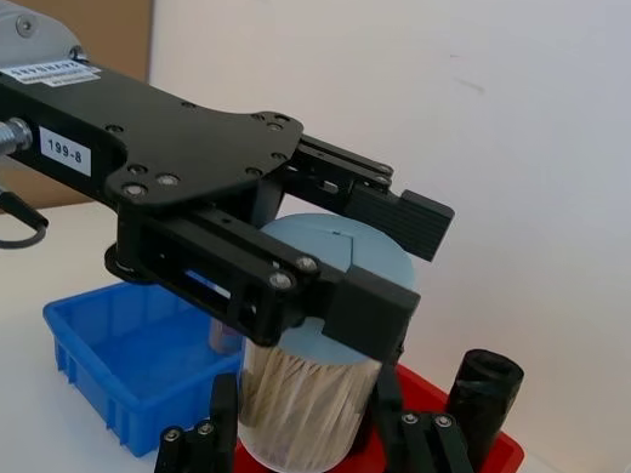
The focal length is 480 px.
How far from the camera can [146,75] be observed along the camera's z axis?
84.8 cm

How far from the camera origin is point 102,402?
424 mm

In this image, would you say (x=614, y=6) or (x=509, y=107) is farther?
(x=509, y=107)

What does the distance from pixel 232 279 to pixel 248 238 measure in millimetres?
11

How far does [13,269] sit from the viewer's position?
0.614 metres

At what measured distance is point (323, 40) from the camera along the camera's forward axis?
0.598 metres

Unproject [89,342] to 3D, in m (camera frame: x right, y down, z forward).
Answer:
(-0.248, 0.117, 0.510)

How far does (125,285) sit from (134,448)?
18.2cm

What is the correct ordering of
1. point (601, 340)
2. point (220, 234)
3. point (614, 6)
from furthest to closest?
1. point (601, 340)
2. point (614, 6)
3. point (220, 234)

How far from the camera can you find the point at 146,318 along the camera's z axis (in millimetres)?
564

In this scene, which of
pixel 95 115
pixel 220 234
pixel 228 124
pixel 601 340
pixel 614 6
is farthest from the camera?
pixel 601 340

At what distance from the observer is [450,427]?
5.66 inches

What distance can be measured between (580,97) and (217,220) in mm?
427

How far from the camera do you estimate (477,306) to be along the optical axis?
541mm

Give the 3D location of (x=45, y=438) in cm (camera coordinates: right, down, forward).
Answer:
(-24.2, 18.1, 41.2)

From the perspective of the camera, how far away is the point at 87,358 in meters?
0.411

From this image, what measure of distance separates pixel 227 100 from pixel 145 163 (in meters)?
0.646

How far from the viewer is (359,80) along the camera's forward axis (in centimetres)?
57.6

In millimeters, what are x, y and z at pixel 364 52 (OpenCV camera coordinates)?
(57, -216, 563)

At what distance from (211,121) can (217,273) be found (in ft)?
0.215

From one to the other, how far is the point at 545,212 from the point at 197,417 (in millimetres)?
392

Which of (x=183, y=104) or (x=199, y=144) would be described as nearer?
(x=199, y=144)
